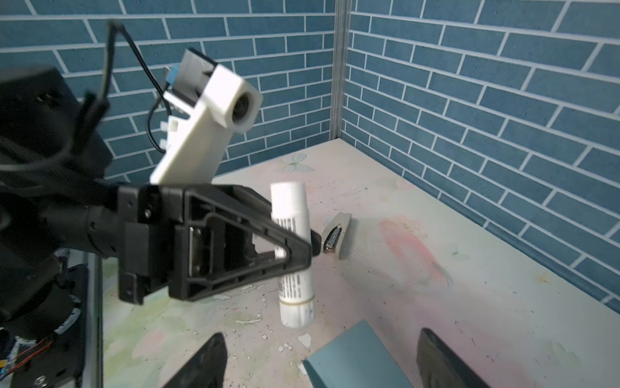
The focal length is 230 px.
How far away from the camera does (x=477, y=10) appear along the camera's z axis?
1.468 feet

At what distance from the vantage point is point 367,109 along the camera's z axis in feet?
2.460

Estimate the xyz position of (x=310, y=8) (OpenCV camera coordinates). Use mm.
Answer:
(4, -460, 655)

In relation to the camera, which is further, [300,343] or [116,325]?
[116,325]

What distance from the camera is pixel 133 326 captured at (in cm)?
36.1

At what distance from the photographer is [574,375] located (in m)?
0.300

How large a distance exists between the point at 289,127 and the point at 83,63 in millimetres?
482

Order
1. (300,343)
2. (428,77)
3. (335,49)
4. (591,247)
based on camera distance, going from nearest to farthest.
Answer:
1. (300,343)
2. (591,247)
3. (428,77)
4. (335,49)

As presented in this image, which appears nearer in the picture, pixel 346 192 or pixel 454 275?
pixel 454 275

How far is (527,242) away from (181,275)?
635 millimetres

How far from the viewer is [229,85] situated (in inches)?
5.62

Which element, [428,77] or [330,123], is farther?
[330,123]

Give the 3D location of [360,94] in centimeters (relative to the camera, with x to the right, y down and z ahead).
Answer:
(16.2, -29.0, 75.1)

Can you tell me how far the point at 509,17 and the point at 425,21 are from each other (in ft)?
0.542

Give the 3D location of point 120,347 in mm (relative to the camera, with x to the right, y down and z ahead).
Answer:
(-276, 209, 337)

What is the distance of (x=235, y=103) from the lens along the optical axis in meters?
0.153

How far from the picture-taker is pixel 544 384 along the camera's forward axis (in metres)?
0.293

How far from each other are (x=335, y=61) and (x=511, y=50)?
464 millimetres

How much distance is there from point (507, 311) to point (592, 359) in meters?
0.111

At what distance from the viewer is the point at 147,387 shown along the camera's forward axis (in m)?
0.300

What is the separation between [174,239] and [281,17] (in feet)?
2.169

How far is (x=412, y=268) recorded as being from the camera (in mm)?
438

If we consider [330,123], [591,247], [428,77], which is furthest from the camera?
[330,123]
